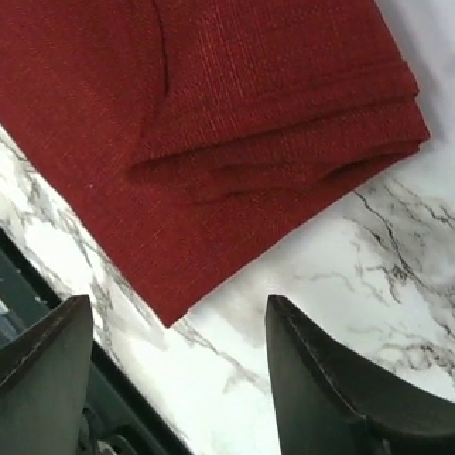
Q: fingertips—the cloth located at [93, 48] distance? Tell me briefly.
A: Measured from the fingertips, the cloth located at [93, 48] is 119 millimeters away.
